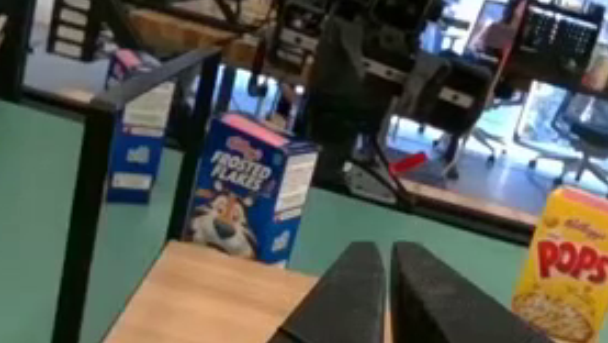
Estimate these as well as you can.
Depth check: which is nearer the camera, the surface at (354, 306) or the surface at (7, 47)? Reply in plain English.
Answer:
Measured from the camera, the closer of the surface at (354, 306) and the surface at (7, 47) is the surface at (354, 306).
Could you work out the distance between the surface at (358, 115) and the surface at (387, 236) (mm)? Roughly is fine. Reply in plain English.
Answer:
A string stretched from the surface at (358, 115) to the surface at (387, 236) would measure 136 millimetres.
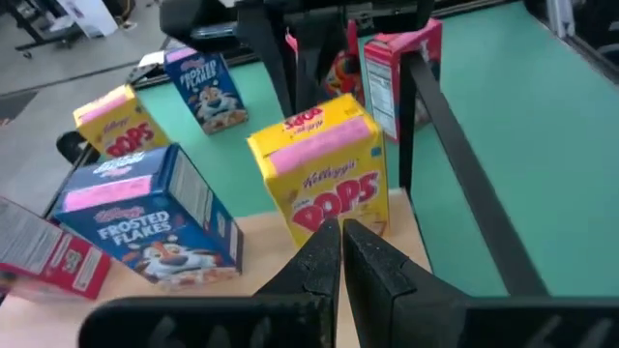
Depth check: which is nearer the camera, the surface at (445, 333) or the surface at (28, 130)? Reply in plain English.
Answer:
Measured from the camera, the closer of the surface at (445, 333) and the surface at (28, 130) is the surface at (445, 333).
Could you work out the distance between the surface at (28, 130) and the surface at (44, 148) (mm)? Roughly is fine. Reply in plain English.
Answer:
A string stretched from the surface at (28, 130) to the surface at (44, 148) would measure 398 millimetres.
